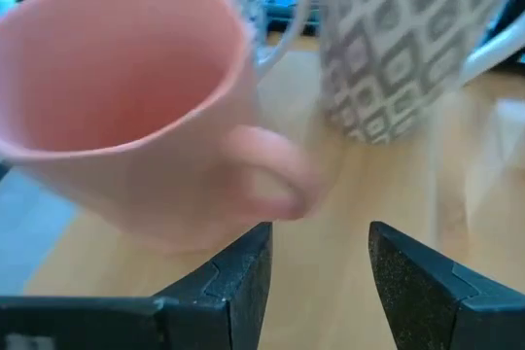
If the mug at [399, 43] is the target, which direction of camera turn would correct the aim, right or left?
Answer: right
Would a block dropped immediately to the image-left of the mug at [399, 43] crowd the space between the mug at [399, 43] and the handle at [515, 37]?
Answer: no
